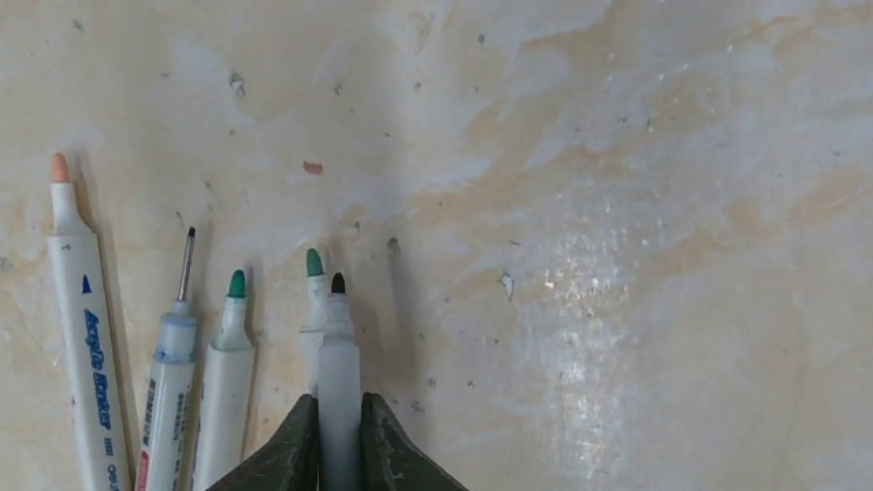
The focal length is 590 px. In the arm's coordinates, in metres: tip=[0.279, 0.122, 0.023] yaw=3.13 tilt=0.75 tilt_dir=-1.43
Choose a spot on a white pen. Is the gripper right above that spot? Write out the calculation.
White pen: at (80, 287)
Spot straight below the gripper: (350, 397)
Gap right in the picture: about -0.070 m
Gap up in the picture: about 0.029 m
Picture right, in the arm's axes = (cos(yaw), sin(yaw)) = (cos(3.13), sin(3.13)) = (-1.000, 0.012)
Picture up, in the arm's axes = (-sin(yaw), cos(yaw)) = (-0.012, -1.000)
Move = gap right * picture right + gap up * picture up = -0.070 * (-1.000, 0.012) + 0.029 * (-0.012, -1.000) = (0.070, -0.030) m
Target = tip + move = (0.279, 0.122) + (0.070, -0.030) = (0.349, 0.092) m
Distance to move = sqrt(0.070^2 + (-0.030)^2) = 0.076 m
Lined up (within 0.02 m)? 0.076 >= 0.02, so no
